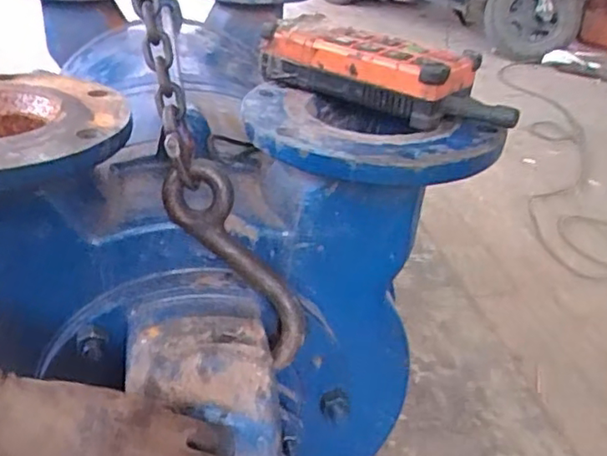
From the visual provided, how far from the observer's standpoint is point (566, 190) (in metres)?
1.738

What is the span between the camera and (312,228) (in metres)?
0.470

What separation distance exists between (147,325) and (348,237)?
0.541ft

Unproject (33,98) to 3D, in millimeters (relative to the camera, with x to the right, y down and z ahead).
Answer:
(-202, -97, 460)

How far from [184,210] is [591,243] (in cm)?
121.4

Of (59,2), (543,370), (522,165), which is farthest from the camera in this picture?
(522,165)

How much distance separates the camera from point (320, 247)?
1.558 feet

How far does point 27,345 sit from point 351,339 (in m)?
0.262

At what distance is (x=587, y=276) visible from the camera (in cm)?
133.1

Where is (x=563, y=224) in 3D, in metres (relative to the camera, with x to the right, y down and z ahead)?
(0.644, -0.009, 1.585)

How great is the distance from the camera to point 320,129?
44.2 centimetres

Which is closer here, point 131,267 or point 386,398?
point 131,267

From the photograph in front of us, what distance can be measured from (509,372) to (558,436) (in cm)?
12.9

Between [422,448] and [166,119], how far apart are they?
62.6cm

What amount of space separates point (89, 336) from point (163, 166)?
0.485ft

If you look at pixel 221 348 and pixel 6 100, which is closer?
pixel 221 348

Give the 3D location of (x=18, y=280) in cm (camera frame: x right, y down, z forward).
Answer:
(-20.5, 3.7, 43.8)

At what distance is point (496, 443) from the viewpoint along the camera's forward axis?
87.5cm

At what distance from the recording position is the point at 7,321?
1.473ft

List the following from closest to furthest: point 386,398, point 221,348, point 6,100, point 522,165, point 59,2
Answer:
point 221,348 → point 6,100 → point 386,398 → point 59,2 → point 522,165

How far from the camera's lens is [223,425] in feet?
1.262

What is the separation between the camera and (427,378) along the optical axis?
969 millimetres

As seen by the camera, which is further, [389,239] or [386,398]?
[386,398]
